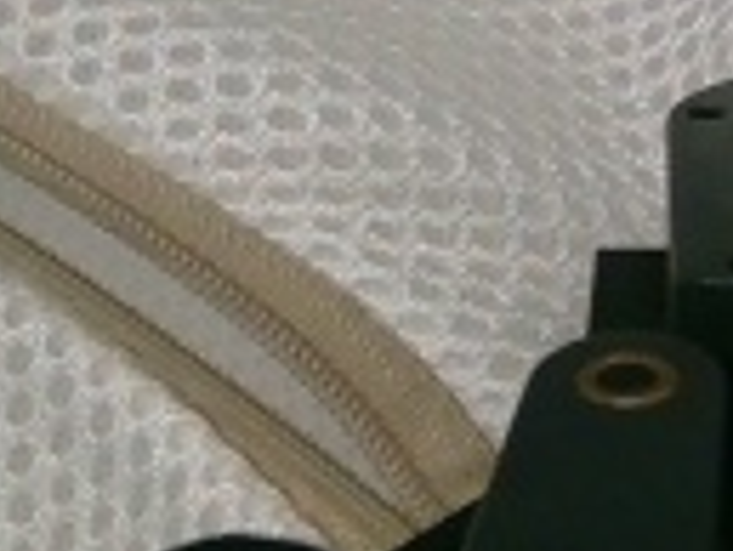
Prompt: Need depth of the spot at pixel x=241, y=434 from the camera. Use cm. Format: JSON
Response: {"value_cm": 10.5}

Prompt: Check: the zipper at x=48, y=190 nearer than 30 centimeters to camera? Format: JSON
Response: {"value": true}

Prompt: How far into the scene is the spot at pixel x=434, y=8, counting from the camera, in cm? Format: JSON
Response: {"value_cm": 13.2}

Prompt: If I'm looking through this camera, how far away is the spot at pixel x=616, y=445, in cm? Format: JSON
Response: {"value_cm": 6.5}

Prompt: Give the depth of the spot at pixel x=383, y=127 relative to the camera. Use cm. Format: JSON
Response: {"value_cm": 11.0}

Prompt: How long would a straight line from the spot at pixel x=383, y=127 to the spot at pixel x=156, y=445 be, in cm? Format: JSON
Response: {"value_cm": 3.1}

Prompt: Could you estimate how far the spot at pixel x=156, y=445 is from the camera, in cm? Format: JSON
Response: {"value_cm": 10.7}

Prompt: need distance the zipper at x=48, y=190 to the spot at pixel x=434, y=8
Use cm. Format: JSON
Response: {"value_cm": 4.2}

